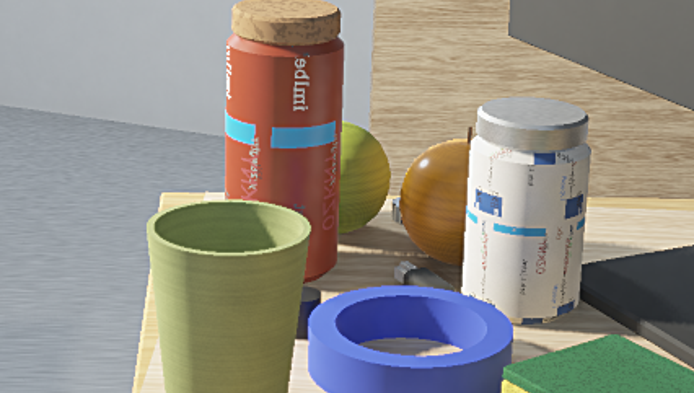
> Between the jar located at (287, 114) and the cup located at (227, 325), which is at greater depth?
jar
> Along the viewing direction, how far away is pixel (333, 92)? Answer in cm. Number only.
89.6
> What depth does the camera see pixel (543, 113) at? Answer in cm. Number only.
86.6
